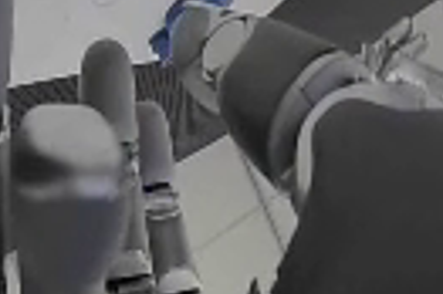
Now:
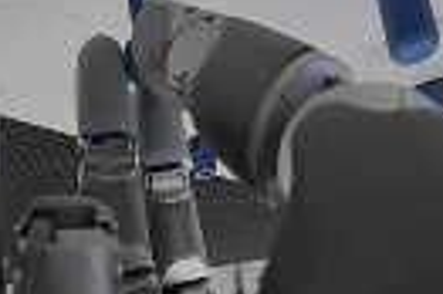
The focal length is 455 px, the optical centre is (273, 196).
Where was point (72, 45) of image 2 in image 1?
[46, 15]
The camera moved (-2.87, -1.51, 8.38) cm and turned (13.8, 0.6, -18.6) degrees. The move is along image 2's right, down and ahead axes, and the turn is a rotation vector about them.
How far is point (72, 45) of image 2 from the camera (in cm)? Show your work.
In image 1: (46, 15)
Lens distortion: too large to triangulate
Depth: about 17.1 cm
